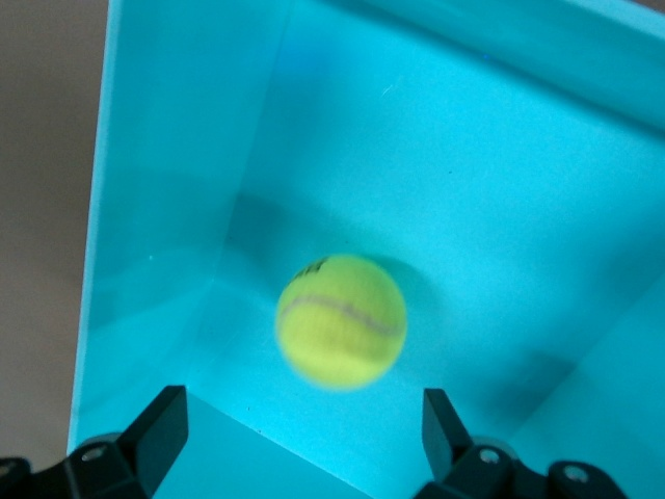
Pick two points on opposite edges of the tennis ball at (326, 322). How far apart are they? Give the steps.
True size ≈ 6.8 cm
Opposite edges: (276, 322), (405, 322)
Size in pixels = 405 − 276 = 129 px
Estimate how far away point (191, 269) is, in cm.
23.2
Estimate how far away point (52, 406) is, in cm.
38.1
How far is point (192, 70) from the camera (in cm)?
15.3
